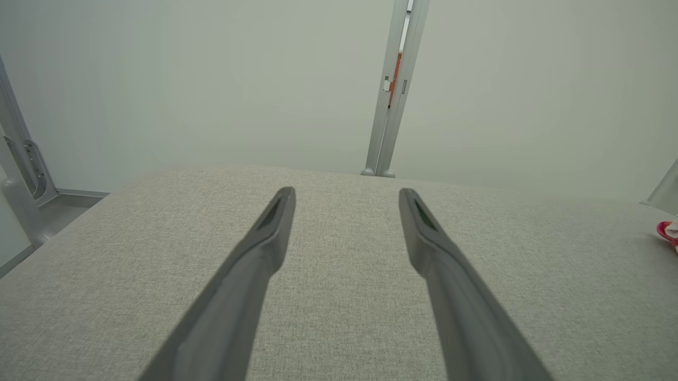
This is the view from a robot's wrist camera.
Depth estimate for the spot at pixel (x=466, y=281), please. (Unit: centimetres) 6.7cm
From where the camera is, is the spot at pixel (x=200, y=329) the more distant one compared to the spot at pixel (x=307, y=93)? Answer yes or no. No
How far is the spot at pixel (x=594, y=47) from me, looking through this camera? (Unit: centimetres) 62.6cm
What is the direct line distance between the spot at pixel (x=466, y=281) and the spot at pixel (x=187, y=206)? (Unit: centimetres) 34.5cm
